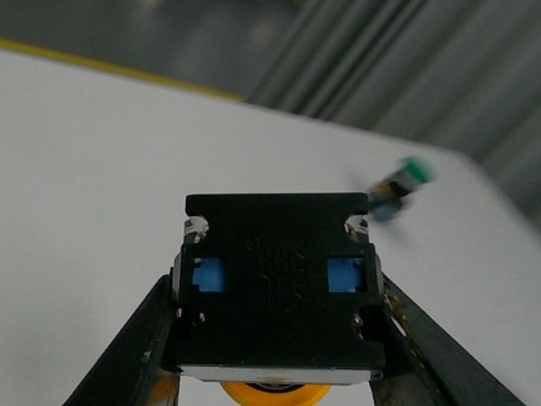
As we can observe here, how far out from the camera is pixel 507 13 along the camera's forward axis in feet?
3.06

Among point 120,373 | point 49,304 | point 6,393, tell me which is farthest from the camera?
point 49,304

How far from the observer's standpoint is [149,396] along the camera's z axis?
67 mm

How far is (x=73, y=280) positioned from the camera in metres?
0.31

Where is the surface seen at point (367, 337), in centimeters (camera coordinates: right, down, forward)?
(1.6, 2.2, 8.7)

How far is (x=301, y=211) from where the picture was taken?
9.3 cm

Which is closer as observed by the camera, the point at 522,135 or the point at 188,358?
the point at 188,358

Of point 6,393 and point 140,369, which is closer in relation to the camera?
point 140,369

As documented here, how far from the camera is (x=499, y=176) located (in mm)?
939

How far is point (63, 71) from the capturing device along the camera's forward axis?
47.5 cm

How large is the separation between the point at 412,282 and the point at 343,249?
45.5cm

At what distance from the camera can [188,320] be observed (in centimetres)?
8.4

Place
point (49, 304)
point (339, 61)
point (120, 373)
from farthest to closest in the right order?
point (339, 61), point (49, 304), point (120, 373)

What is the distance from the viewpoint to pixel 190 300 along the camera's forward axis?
8.5 centimetres

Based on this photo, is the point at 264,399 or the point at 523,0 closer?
the point at 264,399

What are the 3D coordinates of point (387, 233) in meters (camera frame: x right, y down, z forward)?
(0.127, 0.033, 0.569)

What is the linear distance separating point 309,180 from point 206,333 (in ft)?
1.64

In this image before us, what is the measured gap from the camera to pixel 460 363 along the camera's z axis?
0.08 metres

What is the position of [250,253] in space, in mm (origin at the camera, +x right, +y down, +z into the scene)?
(-4, 9, 89)

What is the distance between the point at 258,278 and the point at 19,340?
226mm

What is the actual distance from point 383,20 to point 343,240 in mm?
1081

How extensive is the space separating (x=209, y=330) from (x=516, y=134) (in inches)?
38.72

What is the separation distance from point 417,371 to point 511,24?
40.24 inches
